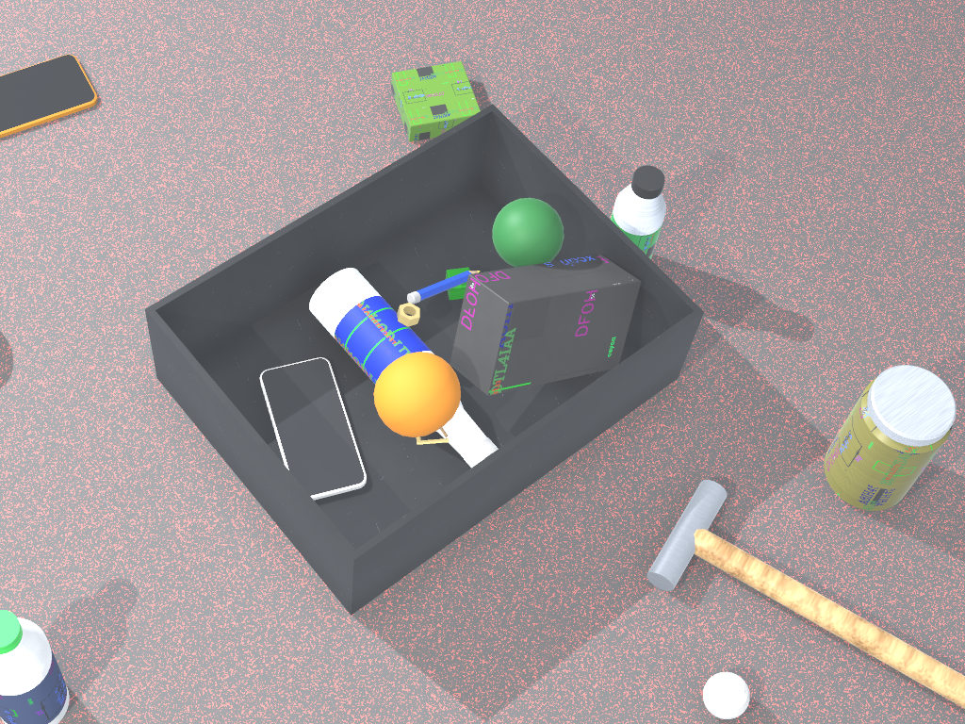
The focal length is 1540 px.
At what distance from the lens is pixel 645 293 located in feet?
4.774

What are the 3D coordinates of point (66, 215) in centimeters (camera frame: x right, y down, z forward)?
(-41.5, -14.6, 153.7)

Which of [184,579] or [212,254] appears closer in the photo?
[184,579]

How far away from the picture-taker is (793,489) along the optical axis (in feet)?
4.768

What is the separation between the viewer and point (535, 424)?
52.21 inches

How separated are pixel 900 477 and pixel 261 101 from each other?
2.495 feet

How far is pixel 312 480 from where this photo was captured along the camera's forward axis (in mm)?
1400

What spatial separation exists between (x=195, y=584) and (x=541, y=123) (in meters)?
0.628

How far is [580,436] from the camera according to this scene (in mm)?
1425

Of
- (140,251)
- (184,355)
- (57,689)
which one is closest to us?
(57,689)

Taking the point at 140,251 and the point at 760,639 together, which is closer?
the point at 760,639

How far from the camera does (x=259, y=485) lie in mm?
1359

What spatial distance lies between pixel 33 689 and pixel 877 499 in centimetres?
75.8

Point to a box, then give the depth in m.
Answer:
(543, 322), 1.376 m

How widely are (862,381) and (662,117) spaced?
0.369 m

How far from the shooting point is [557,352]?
55.44 inches

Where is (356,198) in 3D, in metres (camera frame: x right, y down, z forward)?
(-0.118, -0.153, 1.446)

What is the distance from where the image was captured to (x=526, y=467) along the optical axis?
1380 millimetres
